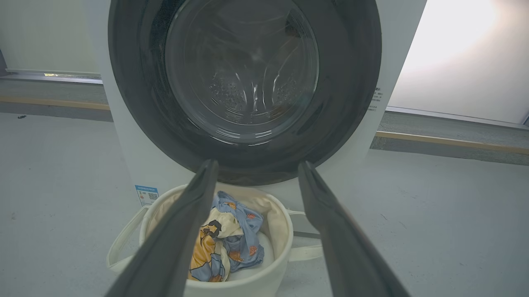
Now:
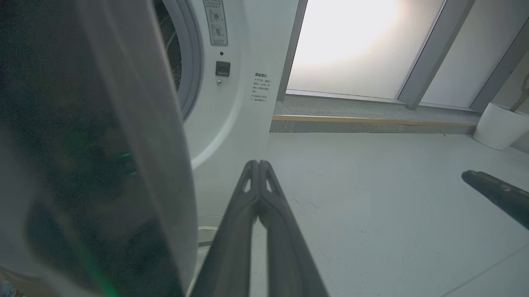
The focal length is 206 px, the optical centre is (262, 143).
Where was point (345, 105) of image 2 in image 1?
[451, 126]
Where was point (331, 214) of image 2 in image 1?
[424, 239]
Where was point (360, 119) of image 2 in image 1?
[470, 143]
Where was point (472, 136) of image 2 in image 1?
out of view
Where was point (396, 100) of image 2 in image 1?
[522, 125]
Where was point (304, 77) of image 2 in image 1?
[401, 94]
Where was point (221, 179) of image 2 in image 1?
[323, 175]
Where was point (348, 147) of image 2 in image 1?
[451, 173]
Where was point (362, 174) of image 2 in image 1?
[468, 205]
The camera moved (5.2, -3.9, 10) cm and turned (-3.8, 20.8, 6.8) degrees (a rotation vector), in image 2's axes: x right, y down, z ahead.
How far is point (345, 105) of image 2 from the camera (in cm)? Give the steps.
Same point in image 1: (451, 126)
Lens distortion: too large to triangulate
Estimated depth ≈ 148.0 cm
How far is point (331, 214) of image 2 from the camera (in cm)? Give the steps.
Same point in image 1: (424, 239)
Lens distortion: too large to triangulate
Estimated depth ≈ 75.6 cm
